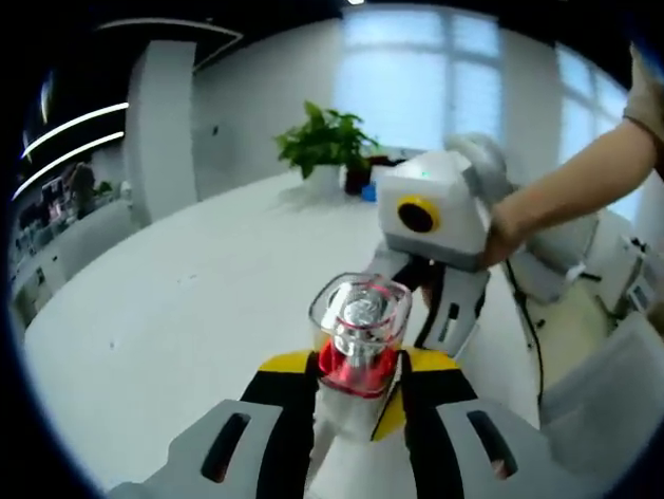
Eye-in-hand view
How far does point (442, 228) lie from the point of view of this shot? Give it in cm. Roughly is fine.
About 11cm.
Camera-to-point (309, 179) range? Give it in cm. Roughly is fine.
About 82cm.
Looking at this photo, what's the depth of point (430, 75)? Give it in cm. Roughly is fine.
About 145cm.
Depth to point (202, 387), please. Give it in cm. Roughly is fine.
About 19cm.
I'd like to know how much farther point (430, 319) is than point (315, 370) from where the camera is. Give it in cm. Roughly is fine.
About 4cm.
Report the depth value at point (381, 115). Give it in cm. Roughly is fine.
About 180cm.
